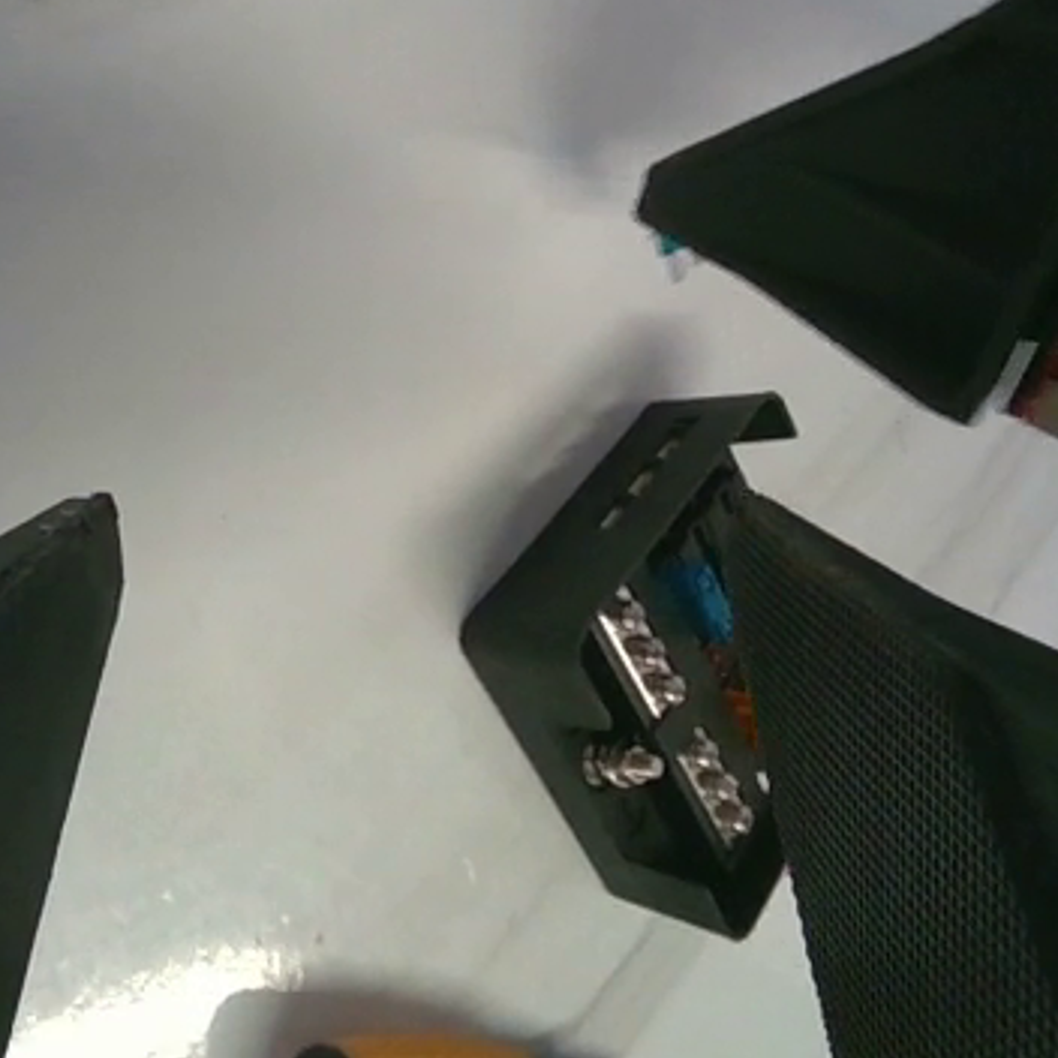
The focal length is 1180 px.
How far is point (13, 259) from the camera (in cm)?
18.8
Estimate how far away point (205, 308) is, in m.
0.21
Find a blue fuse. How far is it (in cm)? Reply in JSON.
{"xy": [692, 584], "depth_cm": 24.5}
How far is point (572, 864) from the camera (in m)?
0.26
